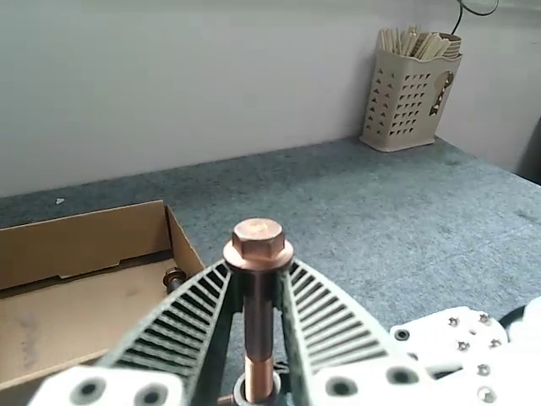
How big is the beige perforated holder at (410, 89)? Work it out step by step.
Real size ≈ 15.1 cm
Edge pixels: (400, 149), (418, 60)
Size in pixels = √((418 − 400)² + (149 − 60)²) = 91 px
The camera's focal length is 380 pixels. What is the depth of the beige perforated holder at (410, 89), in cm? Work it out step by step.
Depth = focal length × real size ÷ size in pixels = 380 × 15.1 ÷ 91 = 63.1 cm
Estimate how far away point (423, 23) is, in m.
0.65
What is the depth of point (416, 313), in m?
0.35
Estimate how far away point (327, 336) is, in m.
0.09
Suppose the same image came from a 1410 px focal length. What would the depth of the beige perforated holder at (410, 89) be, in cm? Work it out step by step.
Depth = focal length × real size ÷ size in pixels = 1410 × 15.1 ÷ 91 = 234.0 cm
